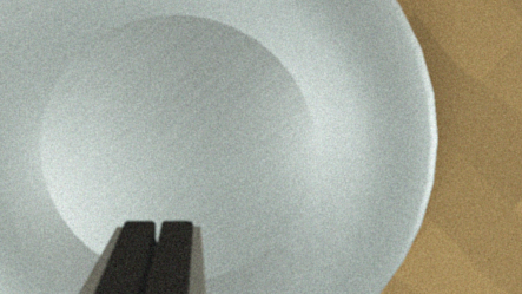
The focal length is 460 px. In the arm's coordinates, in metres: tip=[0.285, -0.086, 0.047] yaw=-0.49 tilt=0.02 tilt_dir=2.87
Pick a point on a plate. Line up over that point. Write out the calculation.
Plate: at (178, 111)
Where the gripper would land: (190, 135)
Gap right in the picture ≈ -0.005 m
Gap up in the picture ≈ 0.011 m
Picture right, in the arm's axes = (cos(yaw), sin(yaw)) = (cos(-0.49), sin(-0.49)) = (0.882, -0.471)
Picture up, in the arm's axes = (-sin(yaw), cos(yaw)) = (0.471, 0.882)
Move = gap right × picture right + gap up × picture up = -0.005 × (0.882, -0.471) + 0.011 × (0.471, 0.882) = (0.001, 0.012) m
New position = tip + move = (0.285, -0.086) + (0.001, 0.012) = (0.286, -0.074) m
Distance to move = √(0.001² + 0.012²) = 0.012 m
Lined up before moving (within 0.02 m)? 0.012 < 0.02, so yes
